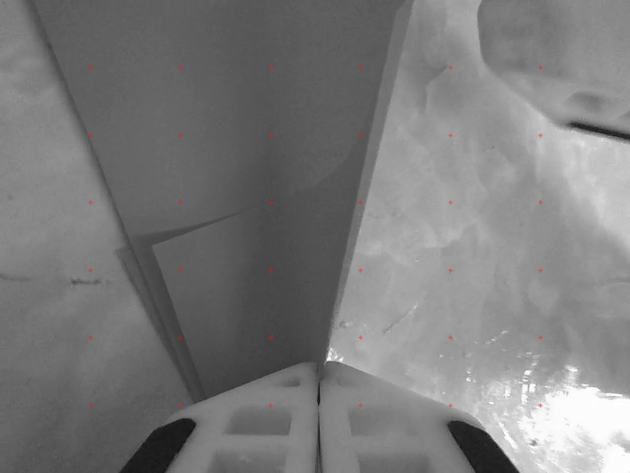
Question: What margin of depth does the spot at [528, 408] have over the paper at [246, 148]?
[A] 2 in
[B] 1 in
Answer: A

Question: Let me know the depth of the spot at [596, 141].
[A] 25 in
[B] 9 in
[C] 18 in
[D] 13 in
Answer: B

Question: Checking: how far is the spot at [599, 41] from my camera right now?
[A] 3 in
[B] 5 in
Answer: A

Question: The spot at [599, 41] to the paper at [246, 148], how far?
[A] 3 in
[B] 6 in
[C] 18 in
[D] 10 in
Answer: A

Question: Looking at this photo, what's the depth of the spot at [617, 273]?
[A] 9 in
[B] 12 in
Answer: A

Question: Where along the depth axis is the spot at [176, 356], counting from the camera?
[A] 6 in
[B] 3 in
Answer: B

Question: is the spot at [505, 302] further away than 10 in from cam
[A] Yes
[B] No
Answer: B

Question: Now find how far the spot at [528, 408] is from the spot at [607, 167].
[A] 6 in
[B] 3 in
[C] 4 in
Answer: A

